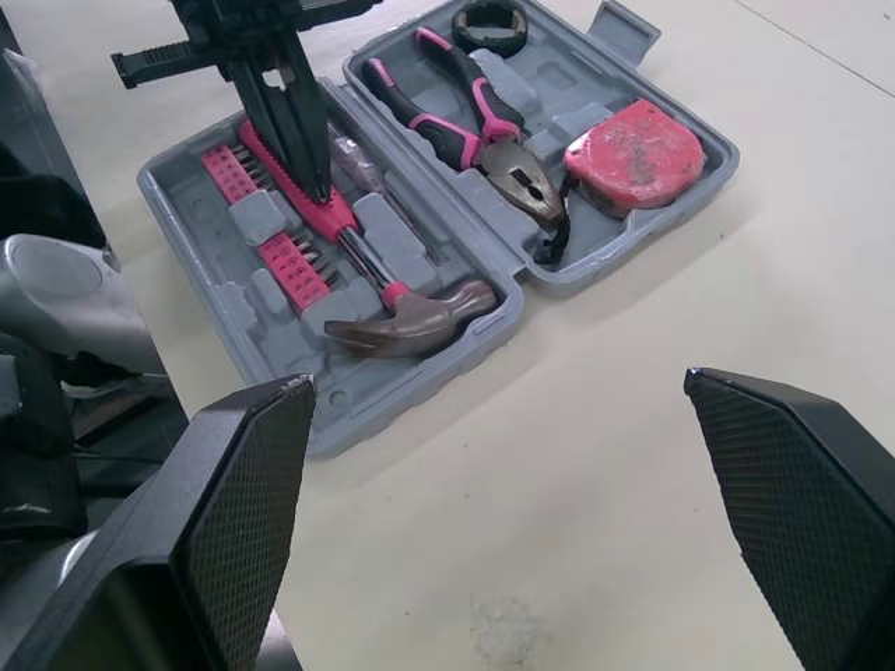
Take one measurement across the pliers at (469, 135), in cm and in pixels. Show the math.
Physical size: about 4.7 cm
Endpoints: (444, 161), (504, 101)
Size in the image = sqrt((504 - 444)^2 + (161 - 101)^2) = 85 px
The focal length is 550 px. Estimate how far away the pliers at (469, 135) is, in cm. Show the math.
Depth = focal length * physical size / size in the image = 550 * 4.7 / 85 = 30.4 cm
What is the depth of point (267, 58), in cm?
24.9
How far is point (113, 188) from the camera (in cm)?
32.1
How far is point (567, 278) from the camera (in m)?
0.242
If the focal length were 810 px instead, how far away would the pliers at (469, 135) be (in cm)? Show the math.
Depth = focal length * physical size / size in the image = 810 * 4.7 / 85 = 44.8 cm
